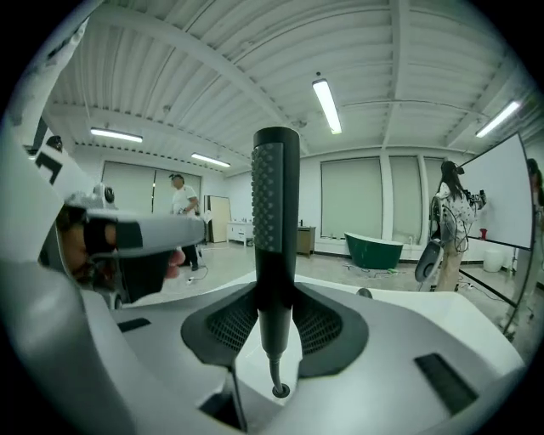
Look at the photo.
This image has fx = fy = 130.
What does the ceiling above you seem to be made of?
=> White-painted corrugated metal
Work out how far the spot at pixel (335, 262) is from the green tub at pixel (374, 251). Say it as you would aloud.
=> three feet
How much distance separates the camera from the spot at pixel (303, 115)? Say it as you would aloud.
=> six feet
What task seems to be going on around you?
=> It's not clear, but a black textured tool is held upright in front of the camera while people stand around the room.
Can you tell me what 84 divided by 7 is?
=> 12
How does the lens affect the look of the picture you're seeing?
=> It's a wide fisheye view, with curved lines and dark corners.
